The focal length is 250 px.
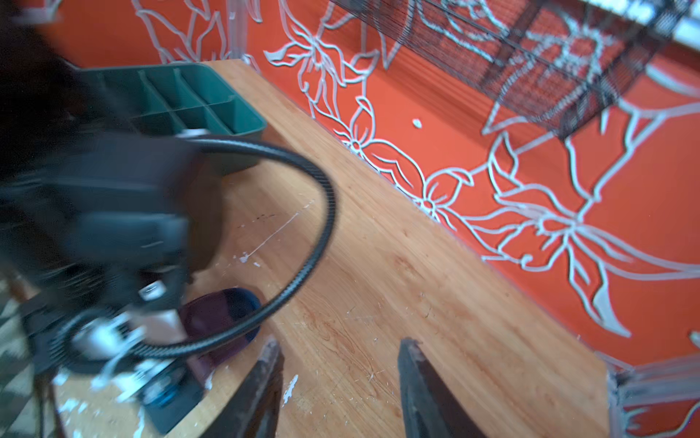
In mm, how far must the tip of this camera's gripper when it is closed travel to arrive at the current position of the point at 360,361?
269

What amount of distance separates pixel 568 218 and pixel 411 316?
0.313 m

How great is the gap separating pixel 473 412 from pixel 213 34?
100.5 cm

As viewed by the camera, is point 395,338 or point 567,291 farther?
point 567,291

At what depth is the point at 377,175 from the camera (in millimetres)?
597

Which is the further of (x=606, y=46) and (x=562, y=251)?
(x=562, y=251)

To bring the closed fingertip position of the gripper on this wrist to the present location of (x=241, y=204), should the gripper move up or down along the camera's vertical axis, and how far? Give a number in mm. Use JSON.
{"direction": "up", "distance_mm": 63}

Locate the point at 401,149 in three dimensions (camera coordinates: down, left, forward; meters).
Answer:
(-0.136, -0.138, 0.571)

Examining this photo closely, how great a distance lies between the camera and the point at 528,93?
0.384 m

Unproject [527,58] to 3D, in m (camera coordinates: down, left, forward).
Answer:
(-0.216, -0.279, 0.369)

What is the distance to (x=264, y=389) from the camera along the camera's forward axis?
70 mm

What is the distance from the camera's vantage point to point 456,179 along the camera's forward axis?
0.515 m

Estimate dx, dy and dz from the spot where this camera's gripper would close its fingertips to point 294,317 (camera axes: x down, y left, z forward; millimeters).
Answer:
(85, 64, 242)

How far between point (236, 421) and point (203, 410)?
269mm

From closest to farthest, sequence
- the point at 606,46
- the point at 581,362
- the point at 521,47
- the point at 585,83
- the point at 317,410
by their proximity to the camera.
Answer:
1. the point at 317,410
2. the point at 606,46
3. the point at 585,83
4. the point at 521,47
5. the point at 581,362

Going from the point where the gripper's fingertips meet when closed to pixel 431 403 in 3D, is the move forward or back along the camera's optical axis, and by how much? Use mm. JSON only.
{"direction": "back", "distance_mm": 30}

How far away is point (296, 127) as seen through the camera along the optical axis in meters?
0.622

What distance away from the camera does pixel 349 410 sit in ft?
0.948

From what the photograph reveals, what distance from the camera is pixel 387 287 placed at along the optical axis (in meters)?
0.409

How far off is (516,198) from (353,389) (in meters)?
0.415

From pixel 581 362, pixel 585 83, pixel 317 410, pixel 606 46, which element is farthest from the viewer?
pixel 581 362

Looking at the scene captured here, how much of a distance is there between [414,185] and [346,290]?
0.311 m

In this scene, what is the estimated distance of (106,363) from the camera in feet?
0.458

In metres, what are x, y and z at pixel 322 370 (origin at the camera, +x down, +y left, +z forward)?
(0.185, 0.024, 0.307)

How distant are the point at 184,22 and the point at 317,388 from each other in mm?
859

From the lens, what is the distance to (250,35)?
0.742 metres
